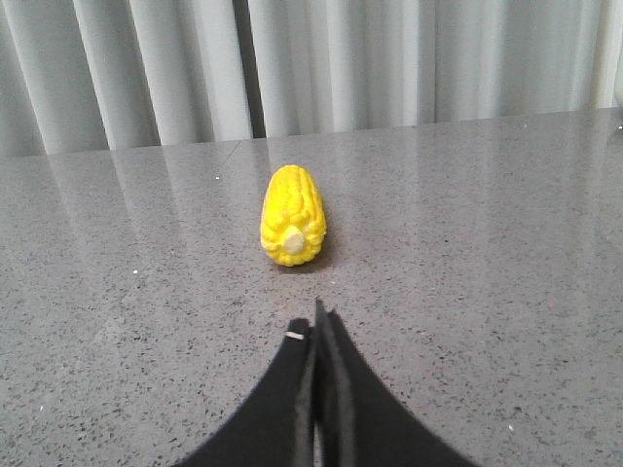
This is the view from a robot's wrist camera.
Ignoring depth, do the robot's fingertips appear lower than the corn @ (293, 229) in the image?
Yep.
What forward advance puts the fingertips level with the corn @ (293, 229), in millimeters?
213 millimeters or so.
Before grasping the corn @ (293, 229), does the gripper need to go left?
yep
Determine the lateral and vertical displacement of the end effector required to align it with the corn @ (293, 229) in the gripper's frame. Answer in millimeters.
You'd move 15 millimeters to the left and 51 millimeters down.
